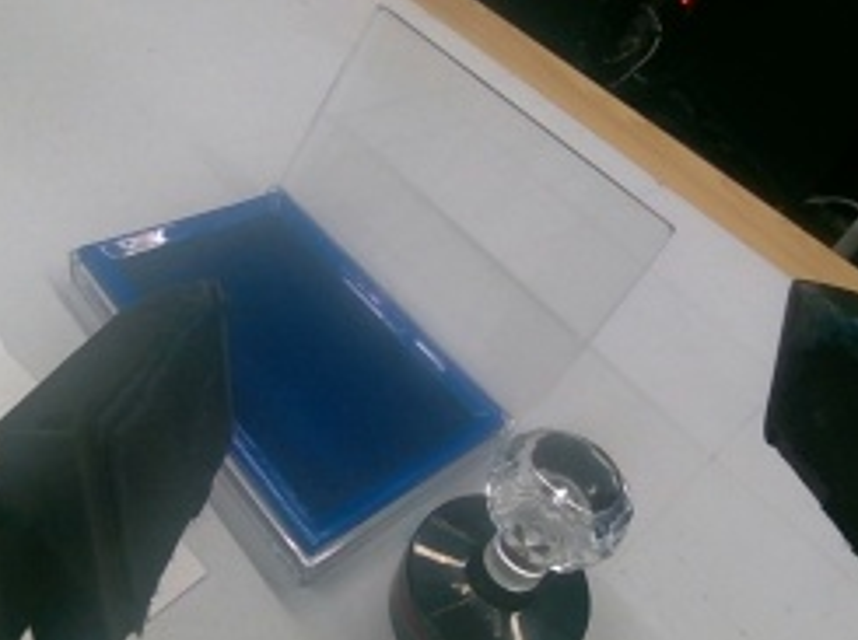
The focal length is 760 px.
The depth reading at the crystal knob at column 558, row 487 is 170 mm.
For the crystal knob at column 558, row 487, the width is 32 mm.
